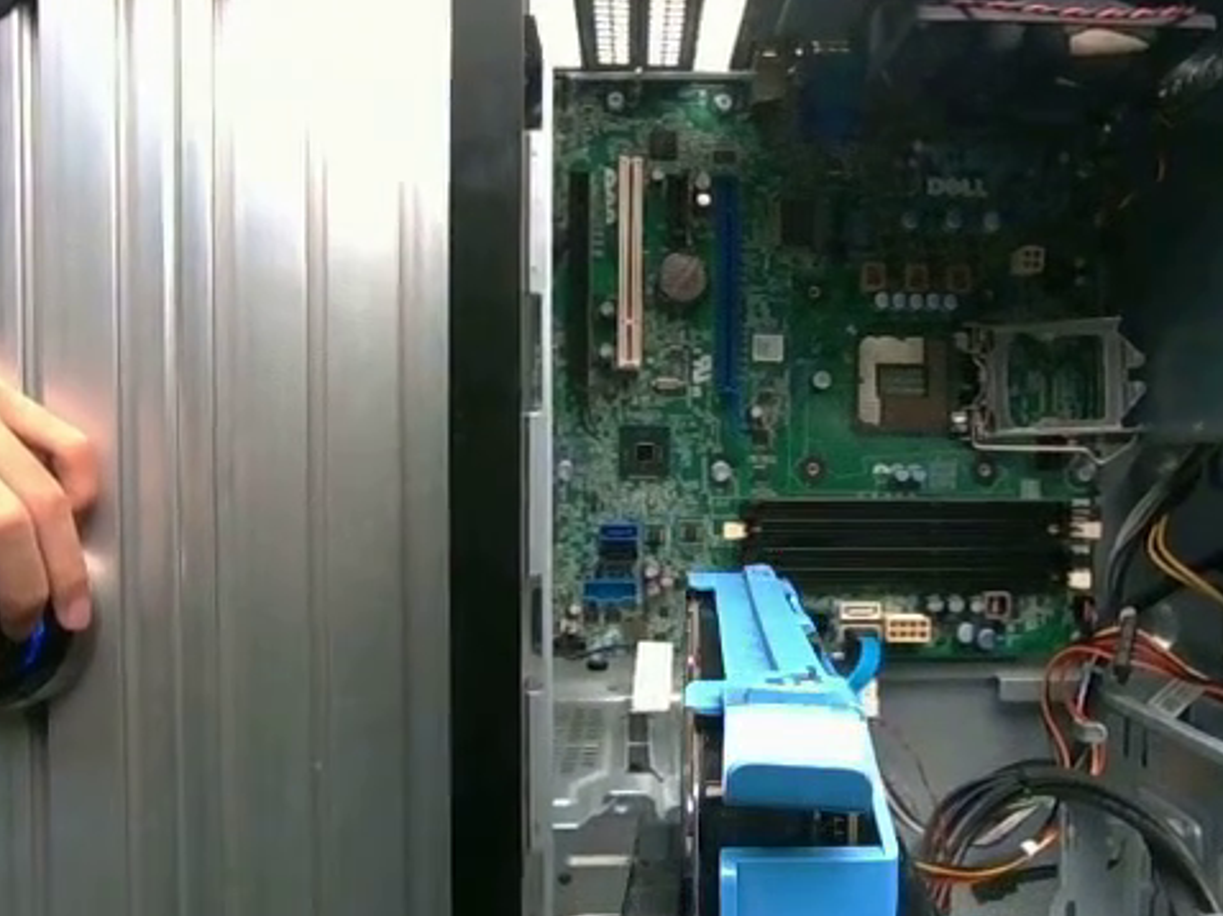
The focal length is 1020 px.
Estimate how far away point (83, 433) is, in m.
0.426
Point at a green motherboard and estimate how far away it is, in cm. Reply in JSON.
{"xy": [840, 364], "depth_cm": 43.0}
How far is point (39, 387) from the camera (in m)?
0.426
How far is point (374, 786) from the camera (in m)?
0.440
